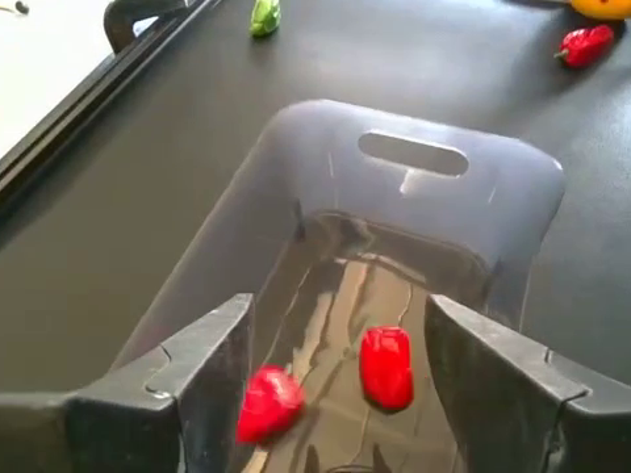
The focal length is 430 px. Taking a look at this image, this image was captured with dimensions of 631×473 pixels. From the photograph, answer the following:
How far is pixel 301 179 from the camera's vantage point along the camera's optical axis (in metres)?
0.257

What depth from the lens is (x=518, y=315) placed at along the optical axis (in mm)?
234

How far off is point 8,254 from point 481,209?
0.304m

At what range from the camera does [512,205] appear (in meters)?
0.213

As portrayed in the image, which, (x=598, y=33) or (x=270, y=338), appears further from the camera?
(x=598, y=33)

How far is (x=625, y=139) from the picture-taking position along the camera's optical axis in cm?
29.8

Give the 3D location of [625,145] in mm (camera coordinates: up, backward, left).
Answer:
(62, -295, -211)

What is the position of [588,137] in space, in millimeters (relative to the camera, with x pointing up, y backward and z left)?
(69, -302, -190)

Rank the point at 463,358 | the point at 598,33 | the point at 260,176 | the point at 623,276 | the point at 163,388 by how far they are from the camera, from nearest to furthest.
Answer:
the point at 163,388
the point at 463,358
the point at 260,176
the point at 623,276
the point at 598,33

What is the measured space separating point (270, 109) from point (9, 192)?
0.203 m

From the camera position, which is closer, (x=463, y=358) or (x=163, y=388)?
(x=163, y=388)

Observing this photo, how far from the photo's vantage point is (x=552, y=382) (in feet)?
0.206

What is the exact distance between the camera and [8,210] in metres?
0.302

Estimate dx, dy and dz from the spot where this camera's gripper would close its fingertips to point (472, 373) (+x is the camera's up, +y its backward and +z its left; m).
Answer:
(-0.005, 0.029, -0.023)

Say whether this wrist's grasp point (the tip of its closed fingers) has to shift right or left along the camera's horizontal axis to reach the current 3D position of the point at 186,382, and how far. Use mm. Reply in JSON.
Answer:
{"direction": "left", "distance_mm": 26}

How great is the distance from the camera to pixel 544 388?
0.200ft

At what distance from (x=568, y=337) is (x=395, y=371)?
10.0cm

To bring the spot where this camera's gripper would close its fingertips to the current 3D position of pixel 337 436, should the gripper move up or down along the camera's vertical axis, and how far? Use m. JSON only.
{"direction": "down", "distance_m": 0.078}

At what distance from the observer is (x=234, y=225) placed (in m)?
0.201

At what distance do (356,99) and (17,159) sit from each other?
26.5cm

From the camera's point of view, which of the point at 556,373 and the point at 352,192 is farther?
the point at 352,192

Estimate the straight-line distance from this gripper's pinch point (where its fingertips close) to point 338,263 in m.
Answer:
0.150

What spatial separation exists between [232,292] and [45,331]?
12.6 centimetres

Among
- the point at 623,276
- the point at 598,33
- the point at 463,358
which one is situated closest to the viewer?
the point at 463,358

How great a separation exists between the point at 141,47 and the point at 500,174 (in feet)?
1.112

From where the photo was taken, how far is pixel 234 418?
3.41 inches

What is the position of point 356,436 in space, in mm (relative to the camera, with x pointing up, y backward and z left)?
(-98, -206, -20)
